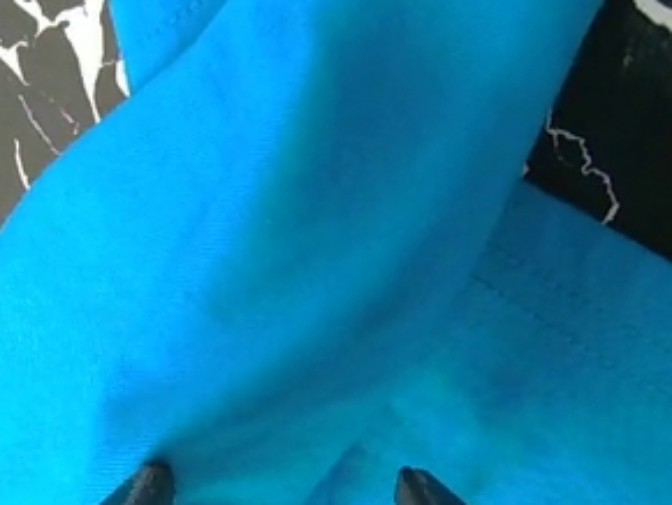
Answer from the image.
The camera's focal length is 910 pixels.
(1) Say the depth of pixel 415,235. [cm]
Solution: 14.3 cm
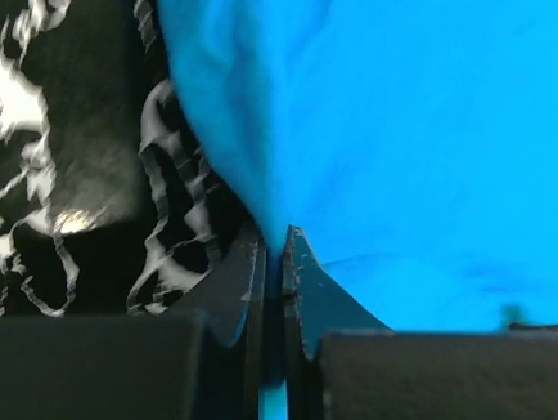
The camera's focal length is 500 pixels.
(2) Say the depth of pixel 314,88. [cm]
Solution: 19.9 cm
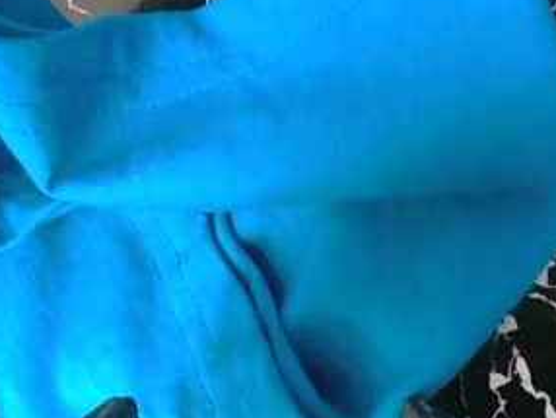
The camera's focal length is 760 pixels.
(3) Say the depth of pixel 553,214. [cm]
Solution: 12.3 cm
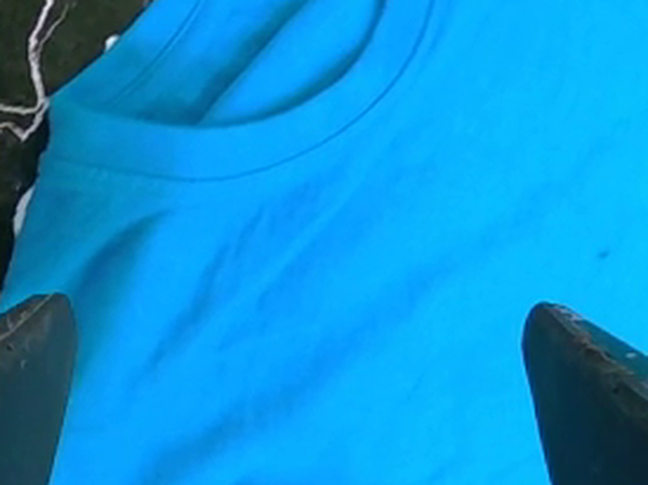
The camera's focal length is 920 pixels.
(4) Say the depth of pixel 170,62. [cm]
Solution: 27.6 cm
